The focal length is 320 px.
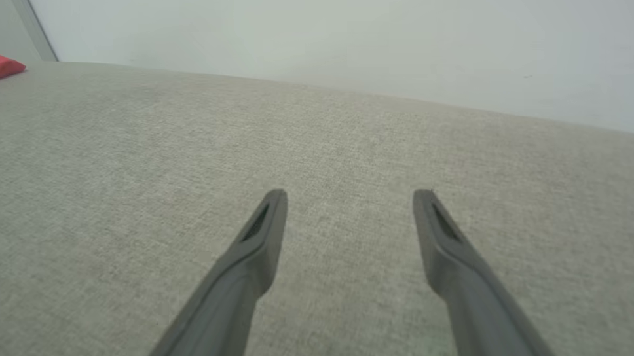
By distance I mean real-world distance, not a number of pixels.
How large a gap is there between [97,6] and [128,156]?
0.678 metres

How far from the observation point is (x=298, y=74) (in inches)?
22.01

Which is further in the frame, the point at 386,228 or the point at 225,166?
the point at 225,166

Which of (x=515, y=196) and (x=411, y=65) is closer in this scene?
(x=515, y=196)

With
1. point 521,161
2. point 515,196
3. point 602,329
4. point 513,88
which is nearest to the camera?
point 602,329

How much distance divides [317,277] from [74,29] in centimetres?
92.6

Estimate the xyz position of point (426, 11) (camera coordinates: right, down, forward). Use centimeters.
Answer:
(14.8, -22.6, 41.8)

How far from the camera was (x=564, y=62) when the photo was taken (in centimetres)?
37.5

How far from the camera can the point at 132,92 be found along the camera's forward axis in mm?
314

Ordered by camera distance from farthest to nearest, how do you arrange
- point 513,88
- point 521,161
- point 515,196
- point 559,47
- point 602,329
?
1. point 513,88
2. point 559,47
3. point 521,161
4. point 515,196
5. point 602,329

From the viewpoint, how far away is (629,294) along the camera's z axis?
0.349ft

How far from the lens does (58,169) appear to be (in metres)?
0.200

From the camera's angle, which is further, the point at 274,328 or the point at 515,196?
the point at 515,196

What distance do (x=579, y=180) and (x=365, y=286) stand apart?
144mm

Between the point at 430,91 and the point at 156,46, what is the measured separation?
1.814 ft

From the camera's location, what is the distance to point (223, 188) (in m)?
0.174

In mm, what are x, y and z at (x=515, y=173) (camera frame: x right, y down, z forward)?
(114, -3, 173)

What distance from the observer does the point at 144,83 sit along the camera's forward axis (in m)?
0.345

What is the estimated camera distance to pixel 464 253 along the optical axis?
0.246ft

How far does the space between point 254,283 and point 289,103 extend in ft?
0.709

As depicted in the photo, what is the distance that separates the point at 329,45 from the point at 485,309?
1.650 ft

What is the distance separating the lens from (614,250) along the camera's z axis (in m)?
0.123

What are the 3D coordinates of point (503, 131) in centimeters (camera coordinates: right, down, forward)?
(13.9, -3.5, 22.5)
